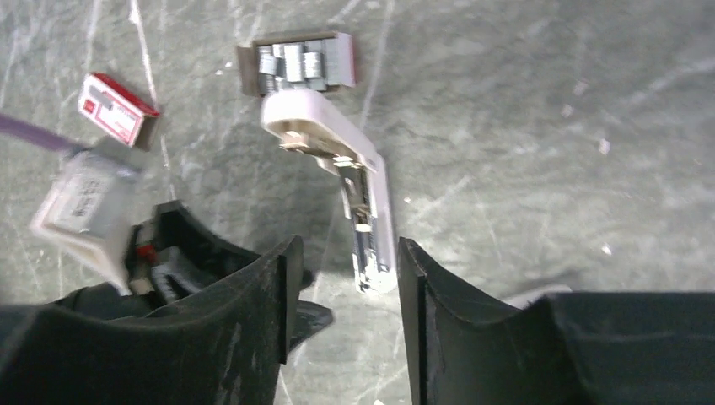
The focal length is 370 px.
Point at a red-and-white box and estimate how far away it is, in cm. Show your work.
Position in the image: (118, 108)
Endpoints: (82, 85), (150, 134)
Span in the image = sqrt((150 - 82)**2 + (134 - 85)**2) = 84 px
Real span ~ 7.2 cm
Distance from the camera = focal length * real span / span in the image = 370 * 7.2 / 84 = 31.7 cm
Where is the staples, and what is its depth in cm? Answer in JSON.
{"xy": [295, 61], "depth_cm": 26.5}
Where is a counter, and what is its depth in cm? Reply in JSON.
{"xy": [523, 126], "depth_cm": 23.7}
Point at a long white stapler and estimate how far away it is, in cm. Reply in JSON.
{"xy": [354, 181], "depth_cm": 23.9}
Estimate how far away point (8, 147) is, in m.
0.374
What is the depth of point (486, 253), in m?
0.260
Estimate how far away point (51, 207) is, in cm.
16.0
